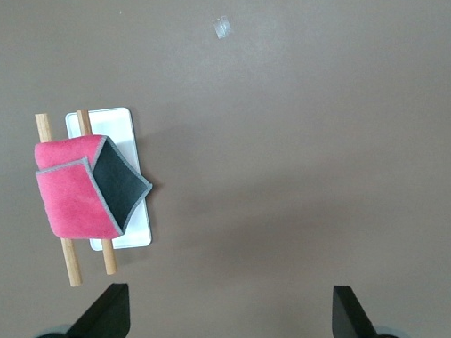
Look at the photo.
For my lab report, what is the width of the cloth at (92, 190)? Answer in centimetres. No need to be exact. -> 15 centimetres wide.
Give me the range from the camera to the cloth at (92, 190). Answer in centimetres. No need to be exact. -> 47 centimetres or so.
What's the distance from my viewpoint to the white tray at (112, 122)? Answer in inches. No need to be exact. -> It's about 22 inches away.
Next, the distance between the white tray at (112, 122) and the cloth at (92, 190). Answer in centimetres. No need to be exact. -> It's about 14 centimetres.
